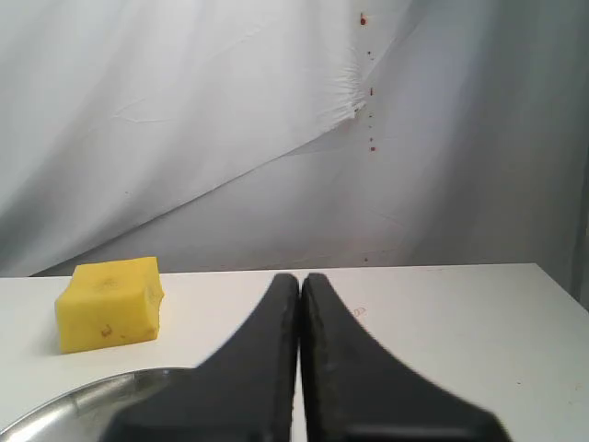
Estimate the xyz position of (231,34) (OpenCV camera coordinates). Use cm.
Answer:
(-10.6, -28.8, 78.2)

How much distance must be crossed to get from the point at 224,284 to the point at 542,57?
26.18 inches

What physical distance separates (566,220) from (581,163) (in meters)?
0.116

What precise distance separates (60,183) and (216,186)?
0.989 feet

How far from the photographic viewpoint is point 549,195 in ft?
2.908

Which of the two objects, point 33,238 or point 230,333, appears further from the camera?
point 33,238

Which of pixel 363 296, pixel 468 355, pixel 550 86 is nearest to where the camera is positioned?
pixel 468 355

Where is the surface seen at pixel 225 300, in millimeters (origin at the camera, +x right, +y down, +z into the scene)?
(-97, 139, 645)

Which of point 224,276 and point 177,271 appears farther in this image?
point 177,271

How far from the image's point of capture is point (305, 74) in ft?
2.661

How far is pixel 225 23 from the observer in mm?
774

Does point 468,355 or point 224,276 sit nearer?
point 468,355

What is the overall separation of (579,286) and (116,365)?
0.840 meters

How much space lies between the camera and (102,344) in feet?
1.798

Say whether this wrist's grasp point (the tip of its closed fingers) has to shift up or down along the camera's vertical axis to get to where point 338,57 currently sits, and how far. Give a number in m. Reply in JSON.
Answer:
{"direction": "up", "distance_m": 0.289}

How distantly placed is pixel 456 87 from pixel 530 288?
378 millimetres

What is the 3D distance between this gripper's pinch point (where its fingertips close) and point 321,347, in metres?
0.040

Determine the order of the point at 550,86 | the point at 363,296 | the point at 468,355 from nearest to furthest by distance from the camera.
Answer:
the point at 468,355
the point at 363,296
the point at 550,86

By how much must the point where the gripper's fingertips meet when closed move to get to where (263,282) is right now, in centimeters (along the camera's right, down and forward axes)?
(-4.7, 8.7, 57.0)

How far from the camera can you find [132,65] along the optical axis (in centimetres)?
80.2

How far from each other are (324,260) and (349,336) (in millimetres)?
892

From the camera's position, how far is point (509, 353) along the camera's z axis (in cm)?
50.5

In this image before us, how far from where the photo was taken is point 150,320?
554 mm

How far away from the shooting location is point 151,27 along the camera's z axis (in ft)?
2.550

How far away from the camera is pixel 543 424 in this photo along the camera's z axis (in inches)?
16.07

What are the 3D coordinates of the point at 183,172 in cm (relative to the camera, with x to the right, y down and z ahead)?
(-21.5, -5.9, 88.9)

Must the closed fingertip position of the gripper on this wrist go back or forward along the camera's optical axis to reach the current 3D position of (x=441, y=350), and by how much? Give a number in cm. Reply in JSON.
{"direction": "forward", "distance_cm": 39.2}
